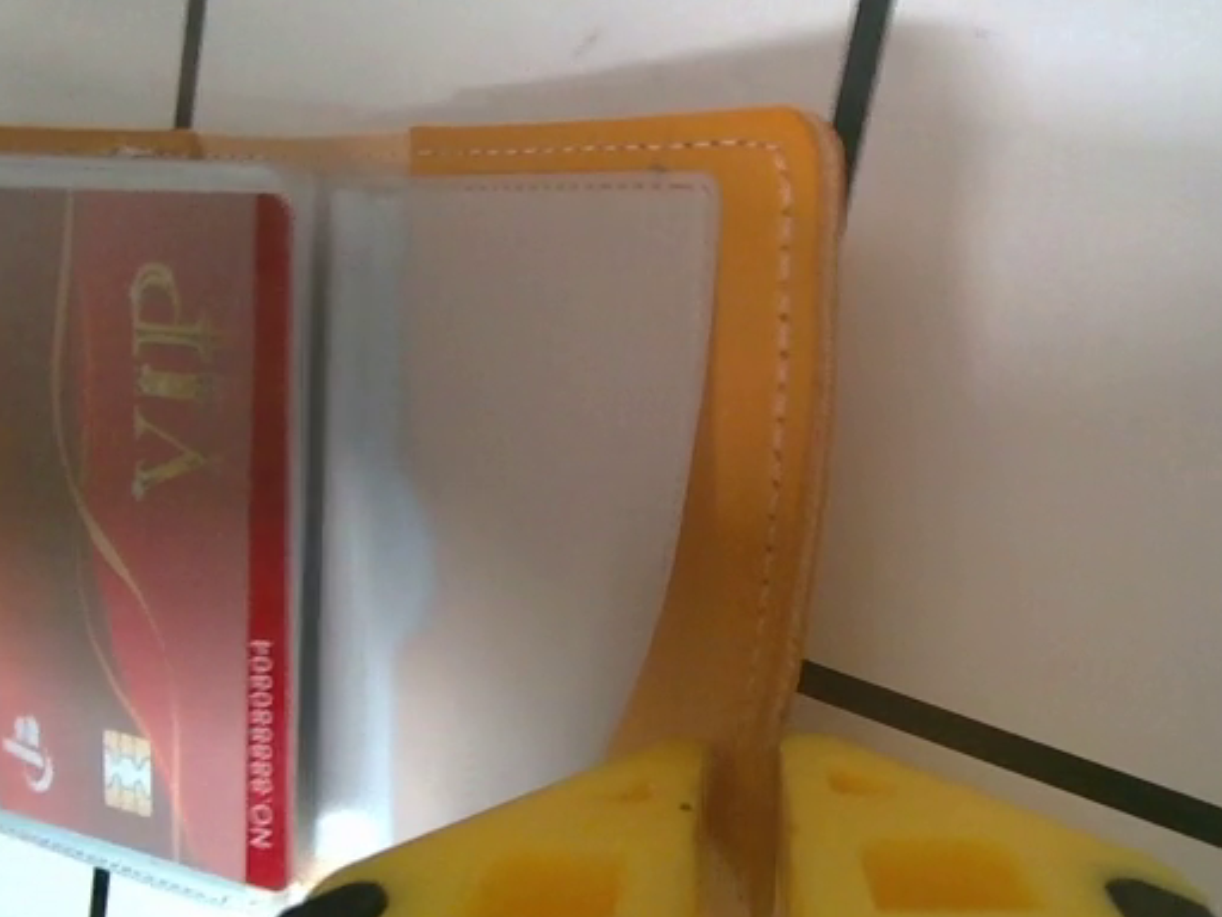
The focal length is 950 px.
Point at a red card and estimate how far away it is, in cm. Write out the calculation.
Location: (132, 378)
Edges: (127, 192), (127, 846)
Size in the image = 846 − 192 = 654 px
Physical size ≈ 8.5 cm
Depth = focal length × physical size / size in the image = 950 × 8.5 / 654 = 12.3 cm
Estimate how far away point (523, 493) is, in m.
0.11
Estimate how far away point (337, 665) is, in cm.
12.4
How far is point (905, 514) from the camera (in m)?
0.10
